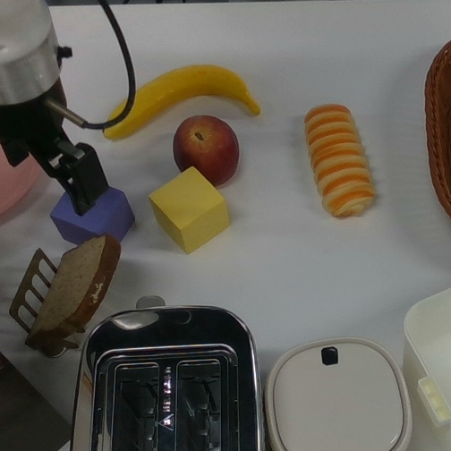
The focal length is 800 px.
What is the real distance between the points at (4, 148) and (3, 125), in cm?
12.2
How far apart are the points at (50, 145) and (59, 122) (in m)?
0.023
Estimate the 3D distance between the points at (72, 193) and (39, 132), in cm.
7.9
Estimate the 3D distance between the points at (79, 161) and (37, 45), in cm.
12.0
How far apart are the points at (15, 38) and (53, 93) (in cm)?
8.3
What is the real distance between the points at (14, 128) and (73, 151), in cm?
5.3
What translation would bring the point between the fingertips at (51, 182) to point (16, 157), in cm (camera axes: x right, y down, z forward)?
-3.6, -2.6, 0.2
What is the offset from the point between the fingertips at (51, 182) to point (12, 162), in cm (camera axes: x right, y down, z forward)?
-4.0, -2.1, 0.0
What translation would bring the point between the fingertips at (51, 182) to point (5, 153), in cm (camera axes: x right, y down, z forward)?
-4.0, -2.7, -1.5
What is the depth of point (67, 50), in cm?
65.4
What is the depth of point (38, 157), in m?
0.726
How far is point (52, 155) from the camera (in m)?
0.721
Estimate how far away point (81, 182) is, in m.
0.724
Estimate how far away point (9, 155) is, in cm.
80.2
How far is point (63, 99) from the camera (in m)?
0.699
